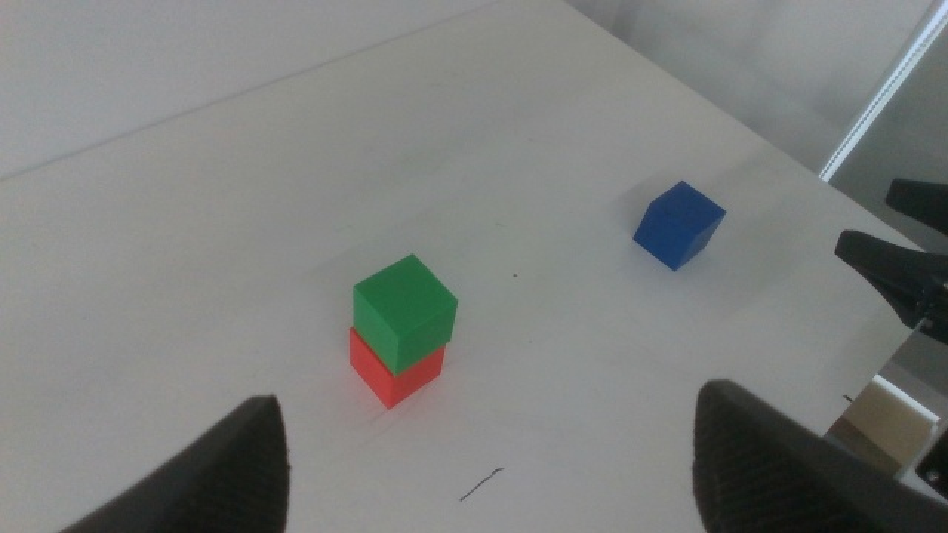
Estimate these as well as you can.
Input: How far is the fingertip position from the green cube at 403,302? (in mm) Leave out the unit.
Output: 325
